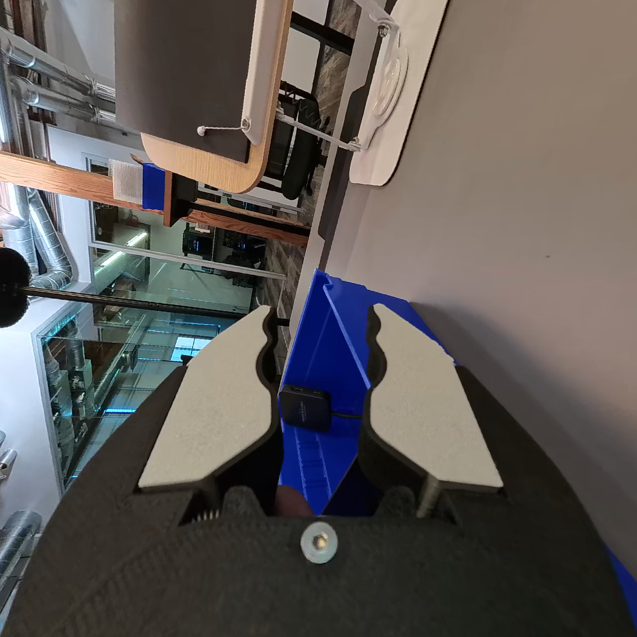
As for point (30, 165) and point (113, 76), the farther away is point (113, 76).
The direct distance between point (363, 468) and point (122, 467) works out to 5.4cm.
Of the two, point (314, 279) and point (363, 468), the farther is point (314, 279).
